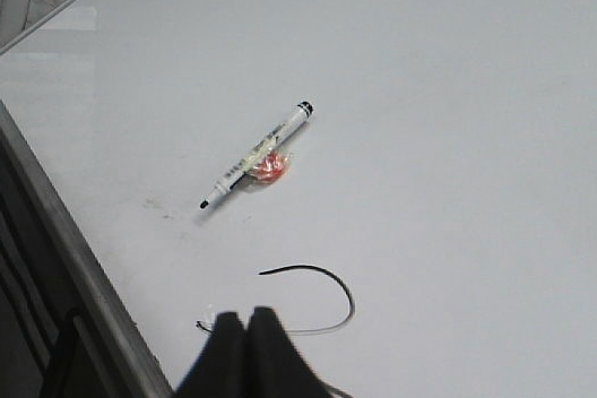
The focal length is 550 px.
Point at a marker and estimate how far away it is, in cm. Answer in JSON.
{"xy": [284, 130], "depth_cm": 49.3}
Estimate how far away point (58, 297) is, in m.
0.639
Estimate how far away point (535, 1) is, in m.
0.469
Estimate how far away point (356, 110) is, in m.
0.489
